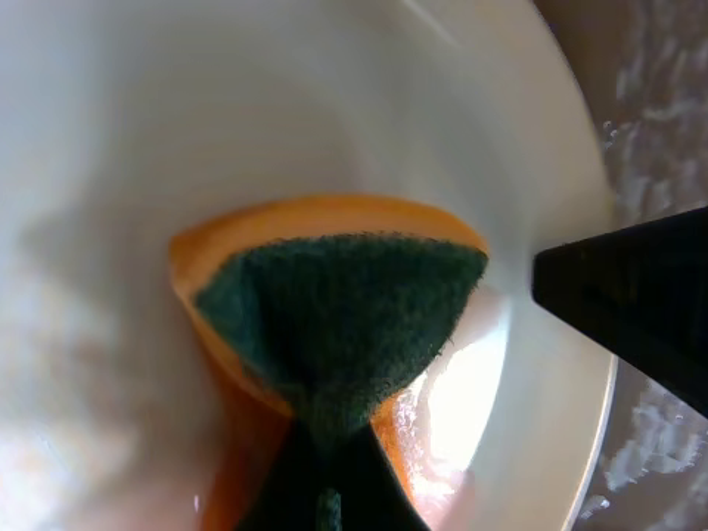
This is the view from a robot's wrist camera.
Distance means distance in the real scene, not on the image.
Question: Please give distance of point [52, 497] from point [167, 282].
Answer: ~47 mm

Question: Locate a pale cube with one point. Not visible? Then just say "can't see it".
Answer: can't see it

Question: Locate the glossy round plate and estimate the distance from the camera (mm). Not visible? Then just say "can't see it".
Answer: [37, 133], 83 mm

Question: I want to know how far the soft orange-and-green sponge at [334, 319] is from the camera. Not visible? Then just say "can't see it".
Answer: I'd say 85 mm.

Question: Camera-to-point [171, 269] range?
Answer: The camera is 95 mm from point [171, 269].

